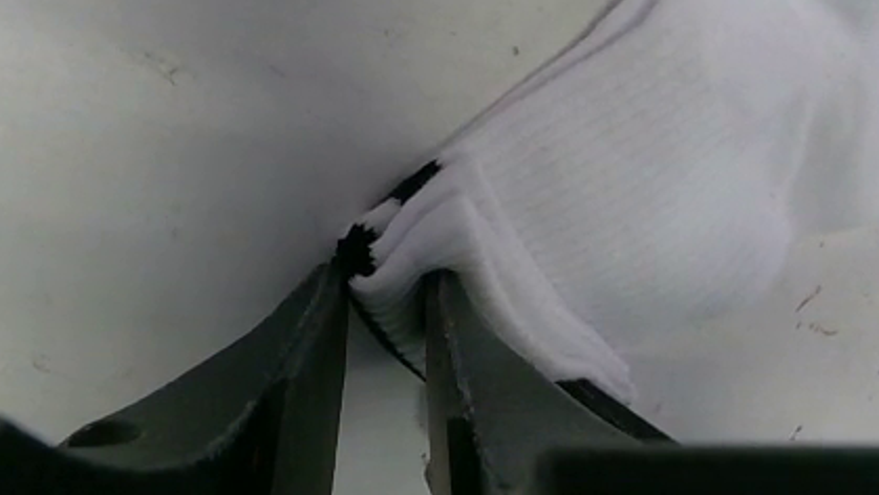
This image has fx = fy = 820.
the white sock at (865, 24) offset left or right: 10.3 cm right
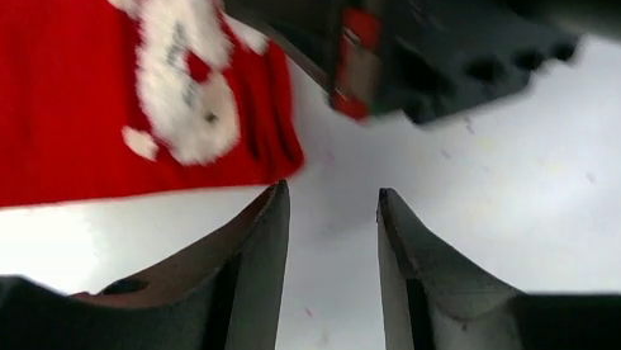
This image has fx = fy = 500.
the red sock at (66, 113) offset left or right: 8.7 cm left
